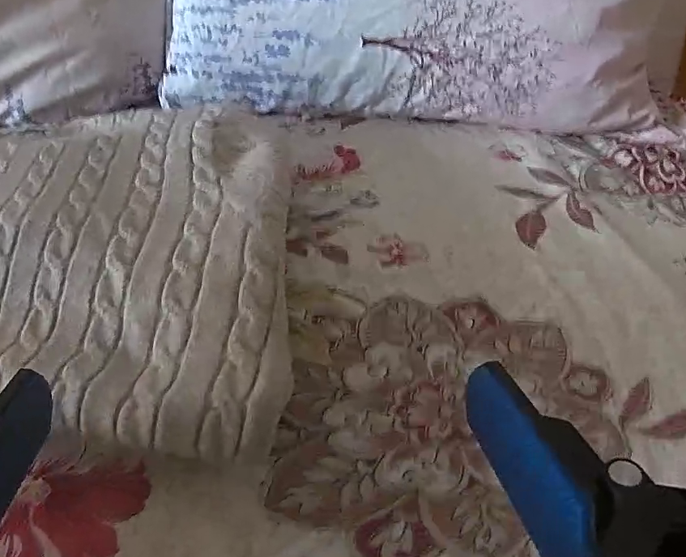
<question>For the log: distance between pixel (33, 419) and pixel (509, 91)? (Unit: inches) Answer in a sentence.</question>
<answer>The straight-line distance between pixel (33, 419) and pixel (509, 91) is 13.1in.</answer>
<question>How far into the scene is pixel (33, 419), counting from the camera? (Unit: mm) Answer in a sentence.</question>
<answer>Pixel (33, 419) has a depth from the camera of 93mm.</answer>
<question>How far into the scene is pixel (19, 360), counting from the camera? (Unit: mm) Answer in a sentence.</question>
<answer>The estimated depth of pixel (19, 360) from the camera is 153mm.</answer>
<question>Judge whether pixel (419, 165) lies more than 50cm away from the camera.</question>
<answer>no</answer>
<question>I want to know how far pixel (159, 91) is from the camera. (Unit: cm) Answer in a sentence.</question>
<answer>Seen from the camera, pixel (159, 91) lies at a depth of 35.6cm.</answer>
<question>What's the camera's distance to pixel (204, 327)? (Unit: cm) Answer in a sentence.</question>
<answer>The z-distance from the camera to pixel (204, 327) is 16.9cm.</answer>
